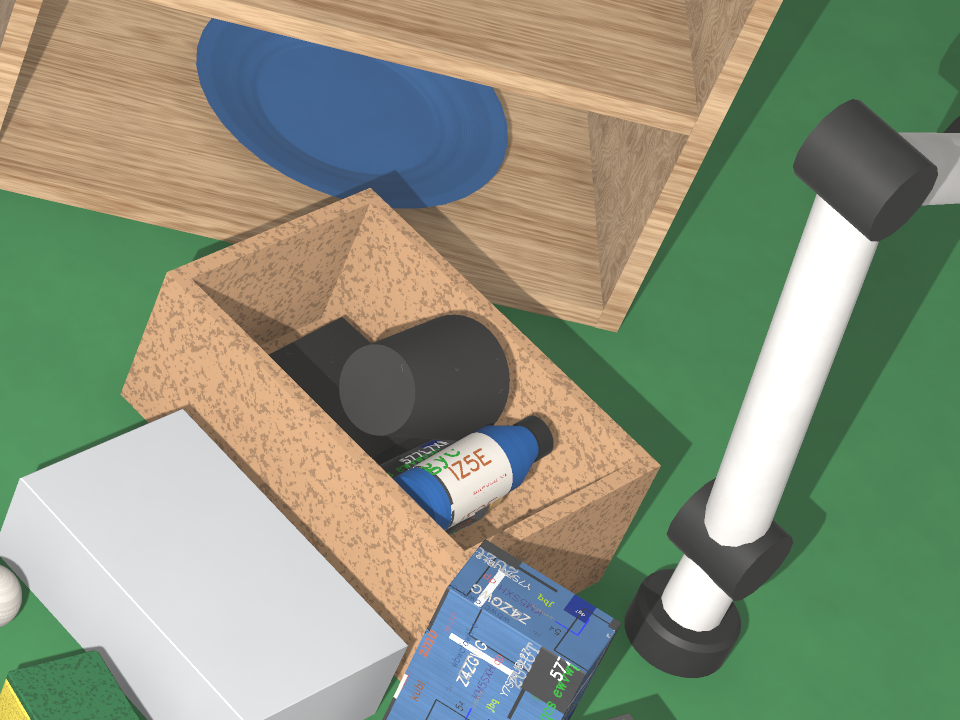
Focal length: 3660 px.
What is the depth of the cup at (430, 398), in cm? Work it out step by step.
Physical span ≈ 8.1 cm
Opposite edges: (404, 330), (446, 439)
Apparent span = √((446 - 404)² + (439 - 330)²) = 117 px
Distance from the camera = focal length · physical span / apparent span = 3660 · 8.1 / 117 = 253.4 cm
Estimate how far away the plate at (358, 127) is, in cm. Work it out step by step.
Physical span ≈ 23.8 cm
Opposite edges: (202, 89), (501, 163)
Apparent span = √((501 - 202)² + (163 - 89)²) = 308 px
Distance from the camera = focal length · physical span / apparent span = 3660 · 23.8 / 308 = 282.8 cm
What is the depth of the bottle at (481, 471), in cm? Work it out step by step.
Physical span ≈ 4.8 cm
Opposite edges: (462, 438), (497, 499)
Apparent span = √((497 - 462)² + (499 - 438)²) = 70 px
Distance from the camera = focal length · physical span / apparent span = 3660 · 4.8 / 70 = 251.0 cm
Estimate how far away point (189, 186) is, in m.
2.702
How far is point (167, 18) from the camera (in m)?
2.834
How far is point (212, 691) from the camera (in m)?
2.288
